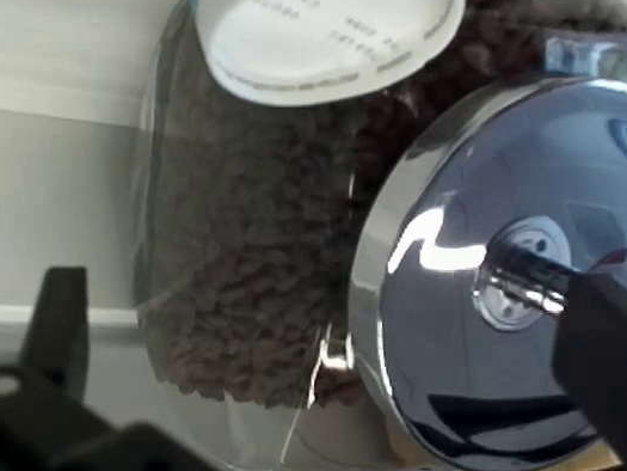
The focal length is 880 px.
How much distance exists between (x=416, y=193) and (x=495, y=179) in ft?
0.09

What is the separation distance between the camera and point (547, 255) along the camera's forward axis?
295mm

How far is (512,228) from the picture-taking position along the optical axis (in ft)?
0.94

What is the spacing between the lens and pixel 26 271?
385mm

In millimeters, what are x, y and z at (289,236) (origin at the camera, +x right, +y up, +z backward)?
(-8, 0, -293)

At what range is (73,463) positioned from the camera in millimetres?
89

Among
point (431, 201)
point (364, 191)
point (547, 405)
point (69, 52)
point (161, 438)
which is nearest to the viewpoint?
point (161, 438)

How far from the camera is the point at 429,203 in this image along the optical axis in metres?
0.26

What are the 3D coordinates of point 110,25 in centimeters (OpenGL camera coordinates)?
(-8.7, 9.0, -36.6)

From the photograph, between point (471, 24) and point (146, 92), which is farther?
point (146, 92)

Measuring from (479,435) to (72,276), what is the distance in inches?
7.63

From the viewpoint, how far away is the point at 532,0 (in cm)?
30.2

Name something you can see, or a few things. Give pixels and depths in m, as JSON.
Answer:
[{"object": "jar", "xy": [254, 252], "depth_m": 0.301}, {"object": "shiny round lid", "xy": [529, 276], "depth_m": 0.290}]

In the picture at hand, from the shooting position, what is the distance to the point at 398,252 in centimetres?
26.3

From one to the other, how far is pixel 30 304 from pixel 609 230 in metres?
0.24

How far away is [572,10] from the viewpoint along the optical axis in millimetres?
313

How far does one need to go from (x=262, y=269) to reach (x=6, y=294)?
0.14 meters

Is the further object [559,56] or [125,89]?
[125,89]
